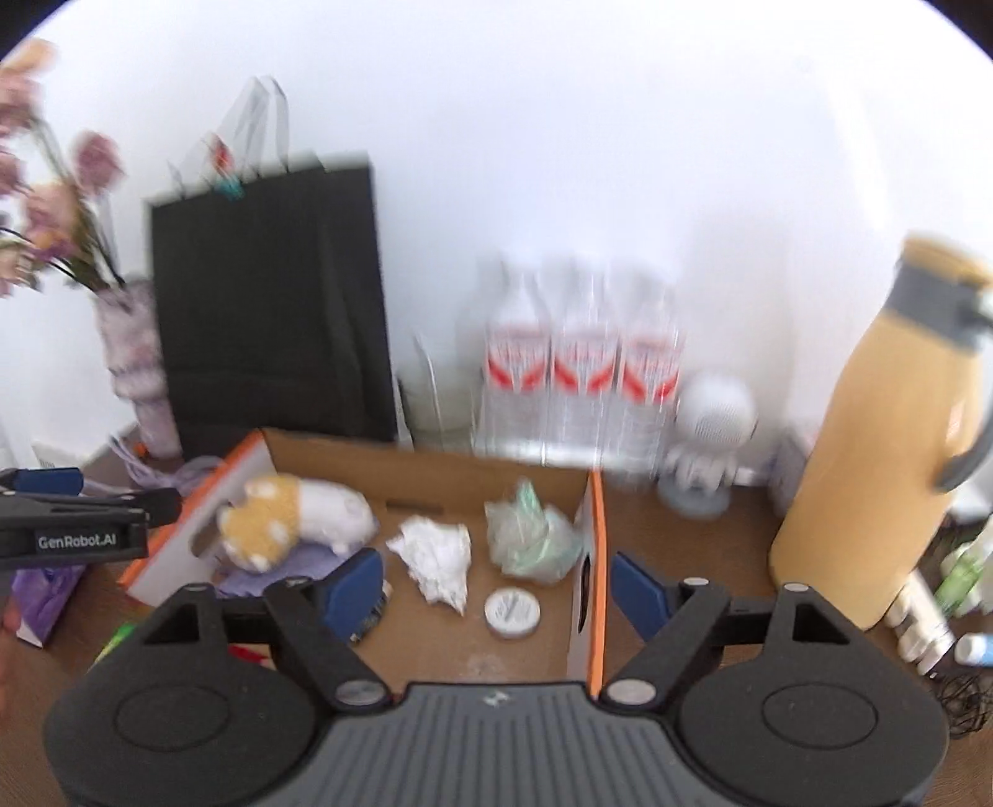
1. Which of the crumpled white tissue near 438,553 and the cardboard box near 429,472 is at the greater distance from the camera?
the cardboard box
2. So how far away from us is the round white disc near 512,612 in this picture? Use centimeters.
32.2 cm
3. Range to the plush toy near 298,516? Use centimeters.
35.8 cm
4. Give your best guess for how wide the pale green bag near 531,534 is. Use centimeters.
8.0 cm
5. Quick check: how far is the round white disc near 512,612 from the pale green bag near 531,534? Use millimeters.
59 mm
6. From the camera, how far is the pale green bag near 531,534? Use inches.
13.2 in
